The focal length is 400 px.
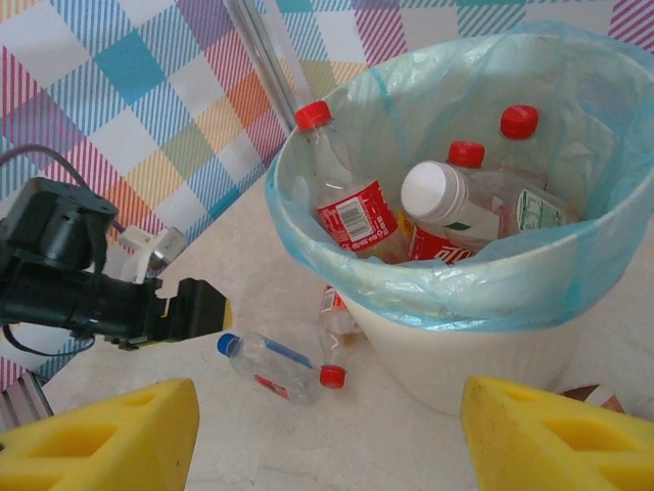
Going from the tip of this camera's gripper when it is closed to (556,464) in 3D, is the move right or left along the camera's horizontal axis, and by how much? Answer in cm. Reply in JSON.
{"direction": "right", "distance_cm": 3.3}

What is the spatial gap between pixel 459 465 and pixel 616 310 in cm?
25.2

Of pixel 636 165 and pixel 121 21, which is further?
pixel 121 21

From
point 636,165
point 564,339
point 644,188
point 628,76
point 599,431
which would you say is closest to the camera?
point 599,431

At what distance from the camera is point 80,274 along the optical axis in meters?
0.36

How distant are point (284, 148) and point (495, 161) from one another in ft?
0.69

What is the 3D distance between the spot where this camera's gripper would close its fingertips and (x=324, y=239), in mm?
169

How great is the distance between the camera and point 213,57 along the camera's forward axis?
0.76 metres

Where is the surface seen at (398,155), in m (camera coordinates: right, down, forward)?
(0.079, -0.095, 0.420)

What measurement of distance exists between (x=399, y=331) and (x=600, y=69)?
24.0cm

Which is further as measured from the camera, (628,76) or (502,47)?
(502,47)

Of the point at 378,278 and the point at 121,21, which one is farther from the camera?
the point at 121,21

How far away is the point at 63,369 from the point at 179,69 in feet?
1.86

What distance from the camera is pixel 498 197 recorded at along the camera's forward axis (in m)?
0.30

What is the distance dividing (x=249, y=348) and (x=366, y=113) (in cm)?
33.9

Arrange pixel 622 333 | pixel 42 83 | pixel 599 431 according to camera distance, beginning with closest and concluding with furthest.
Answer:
1. pixel 599 431
2. pixel 622 333
3. pixel 42 83

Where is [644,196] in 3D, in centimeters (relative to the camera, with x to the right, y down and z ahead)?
(16.1, -2.5, 19.8)

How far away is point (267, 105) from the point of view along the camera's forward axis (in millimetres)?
891

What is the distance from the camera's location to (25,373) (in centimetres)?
71.0

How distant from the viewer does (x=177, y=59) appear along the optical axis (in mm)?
717

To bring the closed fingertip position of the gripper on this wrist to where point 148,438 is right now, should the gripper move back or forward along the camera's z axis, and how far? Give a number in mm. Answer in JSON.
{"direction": "back", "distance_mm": 23}

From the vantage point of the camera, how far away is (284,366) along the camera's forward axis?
0.50 metres

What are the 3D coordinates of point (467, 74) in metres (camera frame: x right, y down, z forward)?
(0.134, -0.159, 0.368)

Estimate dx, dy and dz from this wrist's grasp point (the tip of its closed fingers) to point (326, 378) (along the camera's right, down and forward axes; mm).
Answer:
(4, 121, 382)

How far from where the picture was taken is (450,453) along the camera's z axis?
0.42 meters

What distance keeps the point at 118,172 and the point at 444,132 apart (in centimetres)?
57.6

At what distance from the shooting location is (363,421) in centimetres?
46.8
